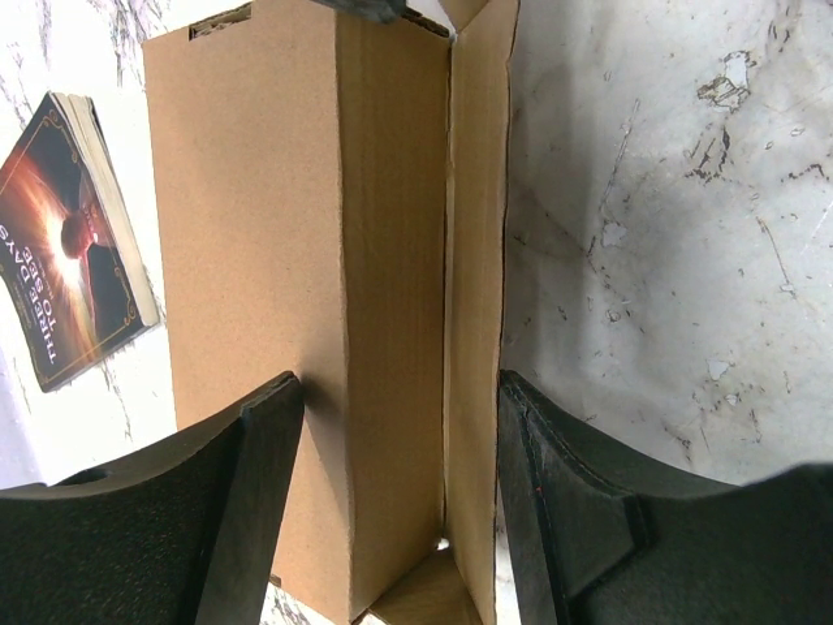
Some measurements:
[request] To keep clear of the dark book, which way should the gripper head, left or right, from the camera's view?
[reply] right
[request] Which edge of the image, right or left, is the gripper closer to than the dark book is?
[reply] right
